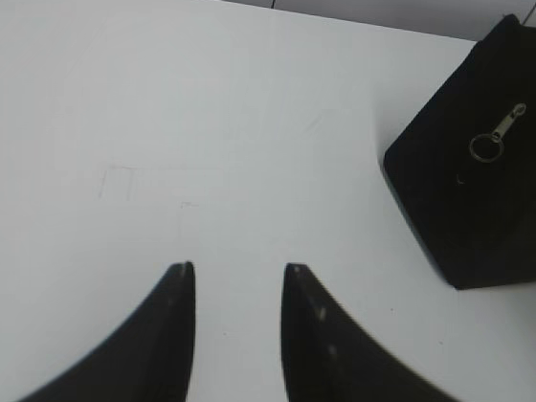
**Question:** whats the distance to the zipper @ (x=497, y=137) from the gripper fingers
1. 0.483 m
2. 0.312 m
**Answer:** 2. 0.312 m

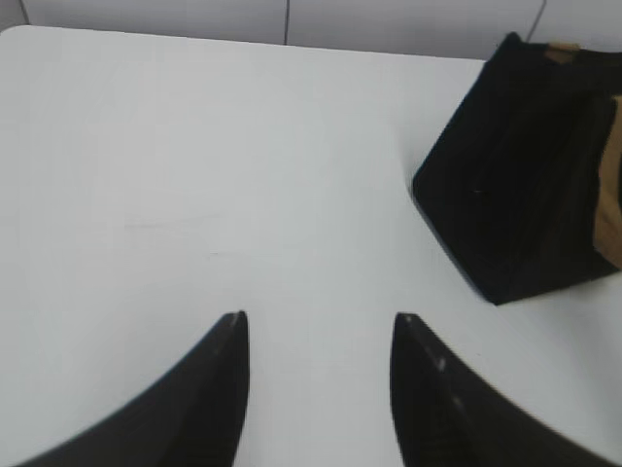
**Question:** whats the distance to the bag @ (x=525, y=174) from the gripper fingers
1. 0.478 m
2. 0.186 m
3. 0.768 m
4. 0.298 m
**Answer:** 4. 0.298 m

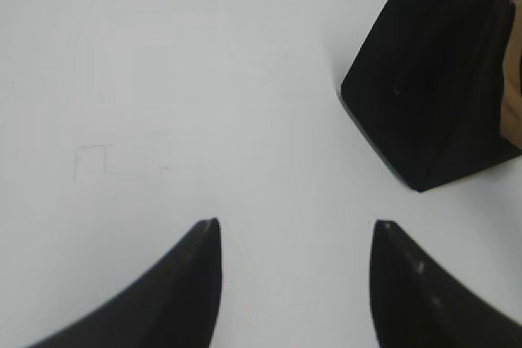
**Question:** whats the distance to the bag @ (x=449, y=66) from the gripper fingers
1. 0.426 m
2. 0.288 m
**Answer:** 2. 0.288 m

